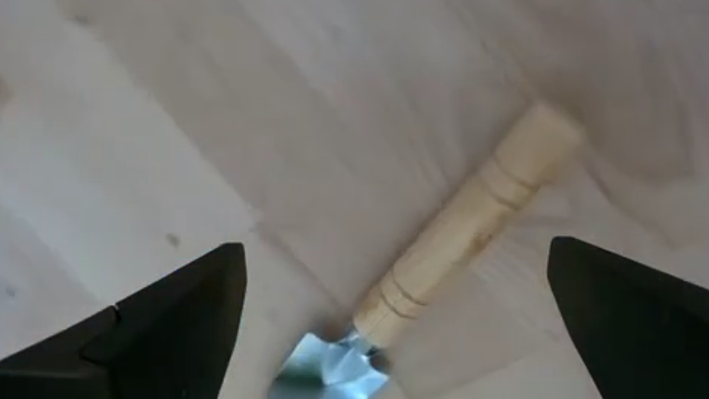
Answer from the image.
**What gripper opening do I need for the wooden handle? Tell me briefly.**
I'd say 1.6cm.

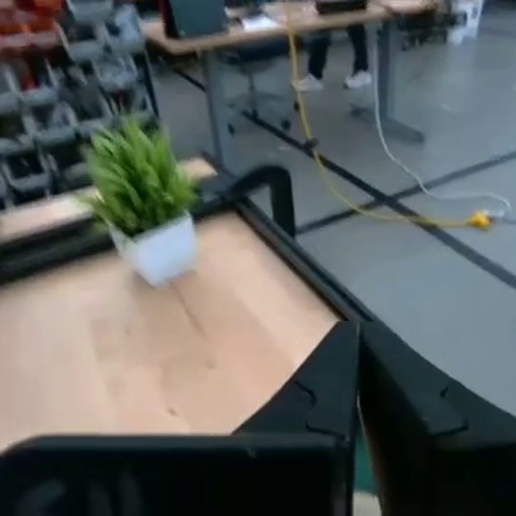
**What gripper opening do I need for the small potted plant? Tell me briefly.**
I'd say 8.6cm.

